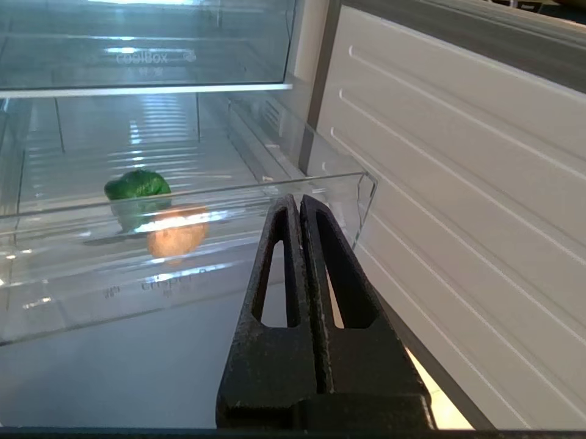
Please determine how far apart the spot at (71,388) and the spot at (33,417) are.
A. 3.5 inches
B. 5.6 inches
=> A
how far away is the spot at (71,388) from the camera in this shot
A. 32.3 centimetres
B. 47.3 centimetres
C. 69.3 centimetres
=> C
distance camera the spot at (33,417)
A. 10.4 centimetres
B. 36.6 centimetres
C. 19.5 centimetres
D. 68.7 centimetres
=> D
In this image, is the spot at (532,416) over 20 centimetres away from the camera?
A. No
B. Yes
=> B
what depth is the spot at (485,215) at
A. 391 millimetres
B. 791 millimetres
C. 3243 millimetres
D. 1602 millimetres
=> A
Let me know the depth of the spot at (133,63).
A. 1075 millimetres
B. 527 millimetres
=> B
